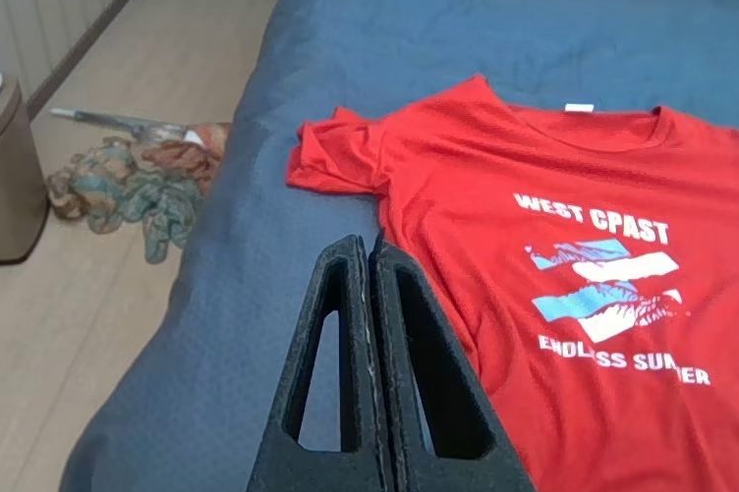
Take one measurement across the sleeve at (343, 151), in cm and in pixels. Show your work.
Actual size: about 7.2 cm
Edge pixels: (292, 151), (380, 151)
Apparent size = 380 - 292 = 88 px
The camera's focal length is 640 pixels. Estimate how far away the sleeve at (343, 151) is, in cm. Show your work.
Depth = focal length * actual size / apparent size = 640 * 7.2 / 88 = 52.4 cm
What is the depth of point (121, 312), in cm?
111.0
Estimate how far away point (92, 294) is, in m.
1.132
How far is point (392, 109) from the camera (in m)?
0.615
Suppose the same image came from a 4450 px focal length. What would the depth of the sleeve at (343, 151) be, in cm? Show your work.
Depth = focal length * actual size / apparent size = 4450 * 7.2 / 88 = 364.1 cm
